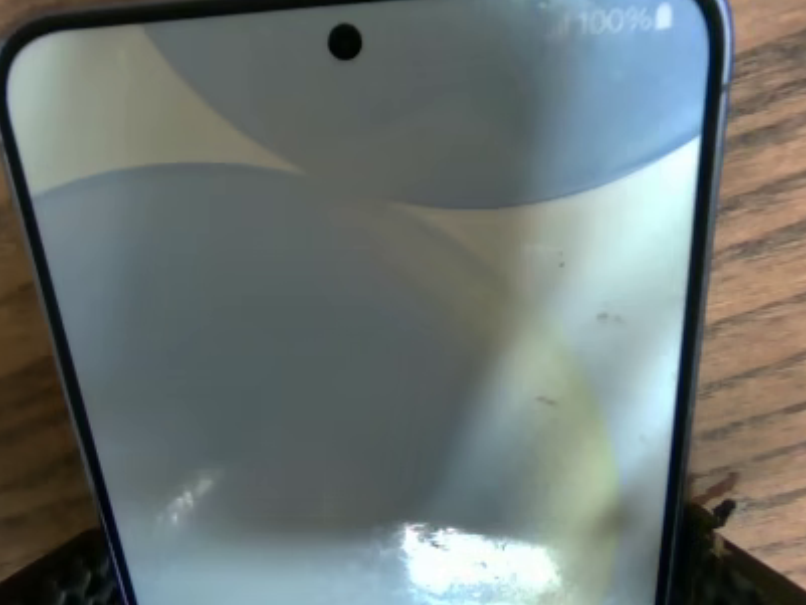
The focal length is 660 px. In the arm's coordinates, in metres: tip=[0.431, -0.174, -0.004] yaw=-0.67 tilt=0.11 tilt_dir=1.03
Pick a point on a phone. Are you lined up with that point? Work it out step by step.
Phone: pixel (366, 179)
Where the gripper would land: (364, 563)
Error right in the image ≈ 0.000 m
Error up in the image ≈ 0.056 m
Image right, in the arm's axes = (cos(yaw), sin(yaw)) = (cos(-0.67), sin(-0.67)) = (0.784, -0.621)
Image up, in the arm's axes = (-sin(yaw), cos(yaw)) = (0.621, 0.784)
Move = error right × image right + error up × image up = 0.000 × (0.784, -0.621) + 0.056 × (0.621, 0.784) = (0.035, 0.044) m
New position = tip + move = (0.431, -0.174) + (0.035, 0.044) = (0.466, -0.130) m
Length of the move = √(0.035² + 0.044²) = 0.056 m
Lined up (within 0.02 m)? 0.056 ≥ 0.02, so no
